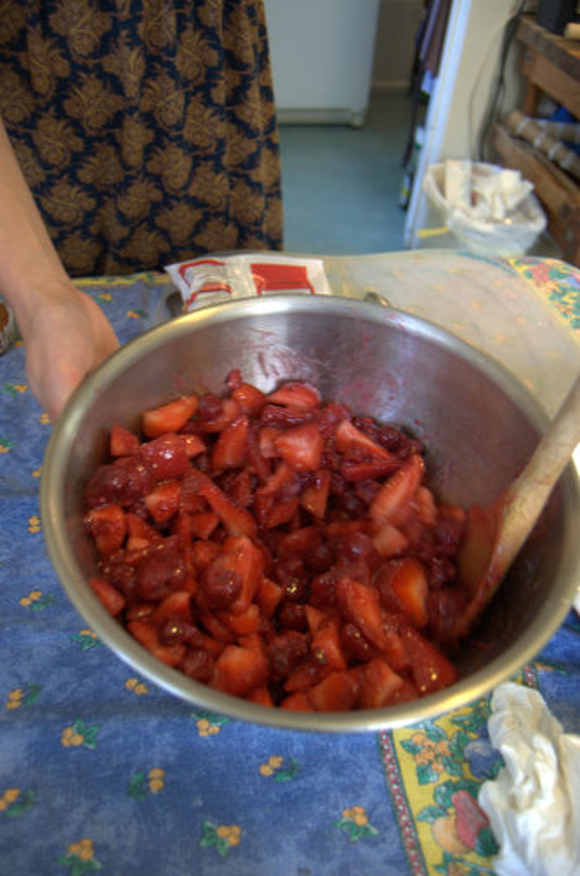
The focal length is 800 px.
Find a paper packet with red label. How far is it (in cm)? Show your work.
Location: (245, 277)
Edge pixels: (174, 280), (325, 275)
Apparent size = sqrt((325 - 174)^2 + (280 - 275)^2) = 151 px
Physical size: about 13.0 cm
Depth = focal length * physical size / apparent size = 800 * 13.0 / 151 = 68.9 cm
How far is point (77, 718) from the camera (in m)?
0.46
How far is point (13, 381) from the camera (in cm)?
65.9
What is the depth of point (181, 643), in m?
0.44
